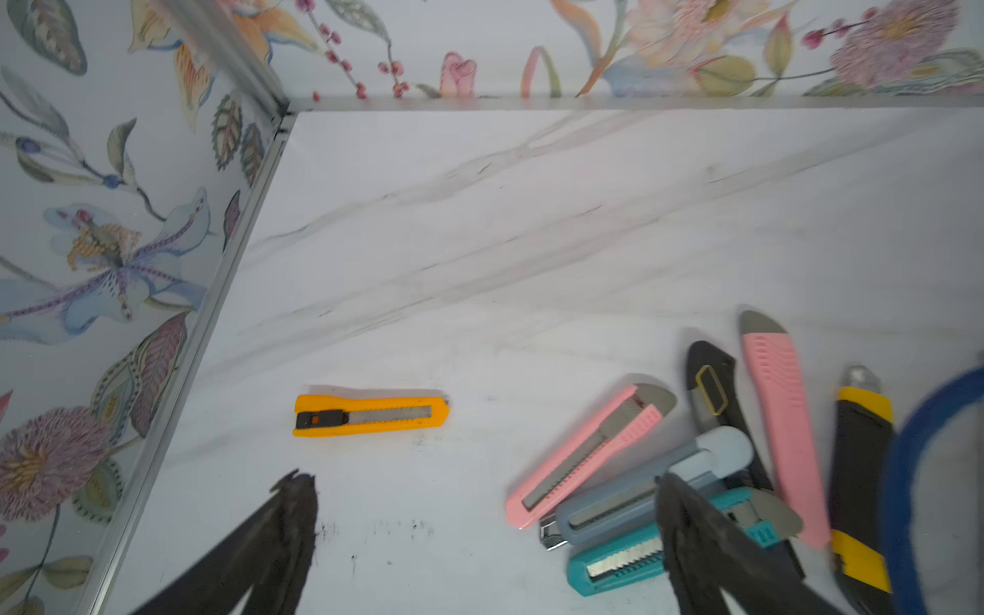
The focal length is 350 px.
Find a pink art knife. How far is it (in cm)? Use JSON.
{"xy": [770, 351], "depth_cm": 27.6}
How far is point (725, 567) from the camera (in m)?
0.069
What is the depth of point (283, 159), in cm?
43.7
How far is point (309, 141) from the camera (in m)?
0.443
